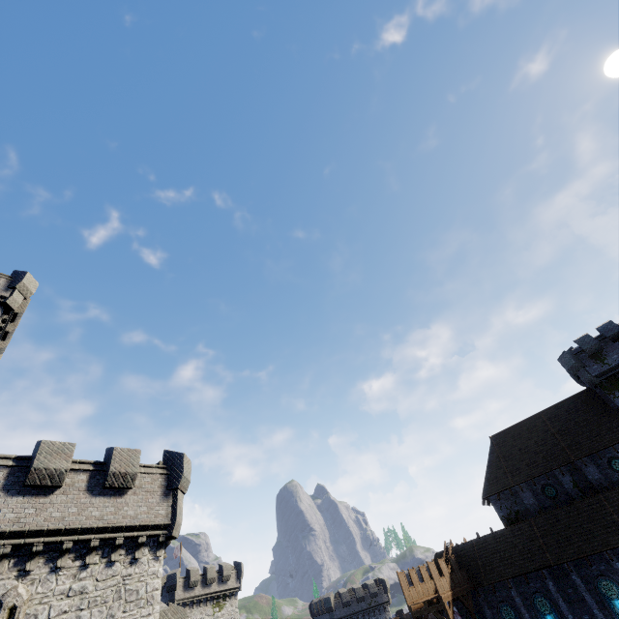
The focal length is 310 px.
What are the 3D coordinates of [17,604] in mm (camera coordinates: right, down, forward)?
(-10474, 10613, 11117)

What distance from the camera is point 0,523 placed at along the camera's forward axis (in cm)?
1187

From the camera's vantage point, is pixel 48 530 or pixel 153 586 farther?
pixel 153 586

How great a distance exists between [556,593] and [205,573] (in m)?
41.6

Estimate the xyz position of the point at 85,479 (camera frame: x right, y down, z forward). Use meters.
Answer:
(-10.51, 7.97, 14.52)

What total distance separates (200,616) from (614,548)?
152ft

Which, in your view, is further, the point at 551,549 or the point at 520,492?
the point at 520,492

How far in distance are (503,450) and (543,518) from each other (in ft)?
24.3

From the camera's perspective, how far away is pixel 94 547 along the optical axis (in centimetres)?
1336

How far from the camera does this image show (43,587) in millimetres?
11859

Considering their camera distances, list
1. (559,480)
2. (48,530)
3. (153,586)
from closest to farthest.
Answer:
(48,530), (153,586), (559,480)

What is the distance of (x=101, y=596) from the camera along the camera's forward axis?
12.8 m

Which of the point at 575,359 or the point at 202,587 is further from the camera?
the point at 202,587

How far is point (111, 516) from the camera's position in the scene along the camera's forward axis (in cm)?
1431

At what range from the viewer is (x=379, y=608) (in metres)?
50.7

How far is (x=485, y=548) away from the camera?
29.5m

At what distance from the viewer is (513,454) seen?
33.3 m

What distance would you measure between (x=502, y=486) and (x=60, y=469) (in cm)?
3730

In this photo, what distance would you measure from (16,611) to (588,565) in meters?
35.8

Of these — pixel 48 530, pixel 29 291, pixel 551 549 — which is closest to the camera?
pixel 48 530

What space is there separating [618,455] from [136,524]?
37.5m

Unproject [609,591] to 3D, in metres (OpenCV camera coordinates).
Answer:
(22.23, 20.87, 22.91)

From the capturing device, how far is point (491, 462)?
34406 millimetres
